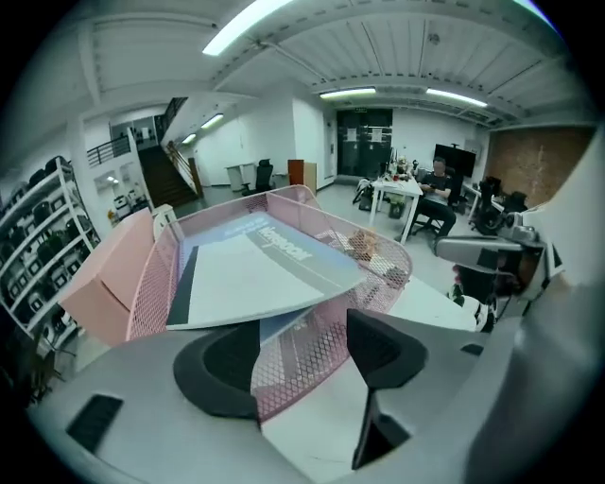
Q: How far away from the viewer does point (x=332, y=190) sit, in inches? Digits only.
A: 159.2
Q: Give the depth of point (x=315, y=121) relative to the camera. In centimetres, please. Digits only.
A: 298.7
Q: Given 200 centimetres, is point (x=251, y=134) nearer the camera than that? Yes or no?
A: No.
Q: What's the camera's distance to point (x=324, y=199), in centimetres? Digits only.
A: 345.4
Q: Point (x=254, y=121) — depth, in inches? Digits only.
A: 109.7
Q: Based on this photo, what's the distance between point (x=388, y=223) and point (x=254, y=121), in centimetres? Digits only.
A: 379.7
